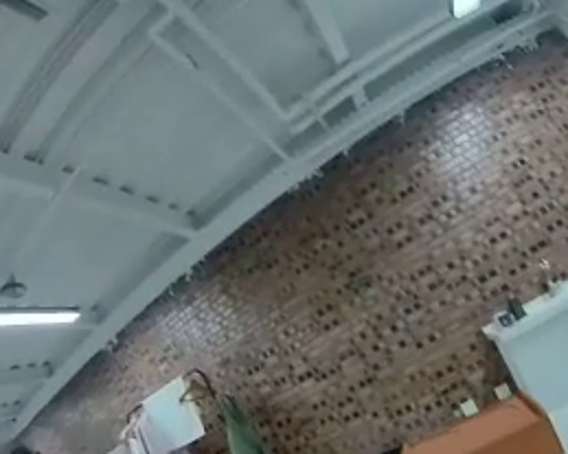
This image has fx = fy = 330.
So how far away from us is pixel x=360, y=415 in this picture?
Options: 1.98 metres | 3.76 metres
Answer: 1.98 metres
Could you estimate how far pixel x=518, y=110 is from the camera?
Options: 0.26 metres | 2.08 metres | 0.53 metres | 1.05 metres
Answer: 2.08 metres
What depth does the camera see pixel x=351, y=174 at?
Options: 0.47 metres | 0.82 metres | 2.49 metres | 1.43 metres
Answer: 2.49 metres
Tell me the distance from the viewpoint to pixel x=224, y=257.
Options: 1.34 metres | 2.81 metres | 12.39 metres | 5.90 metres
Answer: 2.81 metres
